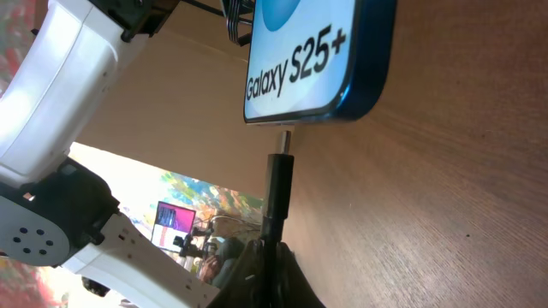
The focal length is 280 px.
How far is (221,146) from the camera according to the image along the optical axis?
84.1cm

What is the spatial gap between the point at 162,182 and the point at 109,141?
54.10 inches

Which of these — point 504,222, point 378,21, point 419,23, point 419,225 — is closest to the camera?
point 378,21

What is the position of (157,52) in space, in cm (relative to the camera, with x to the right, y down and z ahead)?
(-31.7, -27.8, 76.5)

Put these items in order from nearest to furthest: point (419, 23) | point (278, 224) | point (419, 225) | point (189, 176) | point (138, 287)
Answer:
point (278, 224)
point (419, 225)
point (138, 287)
point (419, 23)
point (189, 176)

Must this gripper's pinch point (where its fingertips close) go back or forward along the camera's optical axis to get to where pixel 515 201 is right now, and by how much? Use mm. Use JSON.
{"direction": "forward", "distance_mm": 111}

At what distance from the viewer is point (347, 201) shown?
1.429ft

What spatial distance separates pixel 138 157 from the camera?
0.814 meters

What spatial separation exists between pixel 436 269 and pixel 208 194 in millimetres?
2021

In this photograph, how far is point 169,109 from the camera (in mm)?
798

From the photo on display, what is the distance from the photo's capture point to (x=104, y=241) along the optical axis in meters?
0.291

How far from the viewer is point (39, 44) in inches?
8.28

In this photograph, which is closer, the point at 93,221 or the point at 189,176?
the point at 93,221

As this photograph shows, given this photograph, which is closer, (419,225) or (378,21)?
(378,21)

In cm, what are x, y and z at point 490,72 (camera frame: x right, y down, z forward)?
(20.5, -7.6, 25.8)

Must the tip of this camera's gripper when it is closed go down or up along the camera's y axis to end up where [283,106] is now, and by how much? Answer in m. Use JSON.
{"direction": "up", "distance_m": 0.047}

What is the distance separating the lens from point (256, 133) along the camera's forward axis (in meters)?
0.849

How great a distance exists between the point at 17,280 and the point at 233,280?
3.484 m

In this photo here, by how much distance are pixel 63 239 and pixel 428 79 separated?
16.93 inches

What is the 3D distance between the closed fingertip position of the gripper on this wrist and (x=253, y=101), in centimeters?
5.5

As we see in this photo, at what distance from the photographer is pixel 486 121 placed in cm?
24.7

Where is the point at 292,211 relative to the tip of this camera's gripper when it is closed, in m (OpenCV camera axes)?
(0.050, 0.105, 0.566)

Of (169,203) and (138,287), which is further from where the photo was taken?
(169,203)

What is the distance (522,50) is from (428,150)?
0.117 meters

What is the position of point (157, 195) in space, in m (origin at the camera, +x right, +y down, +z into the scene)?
(-0.871, 0.324, 2.110)

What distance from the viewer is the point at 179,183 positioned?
2.113m

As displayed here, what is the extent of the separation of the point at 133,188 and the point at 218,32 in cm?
169.5
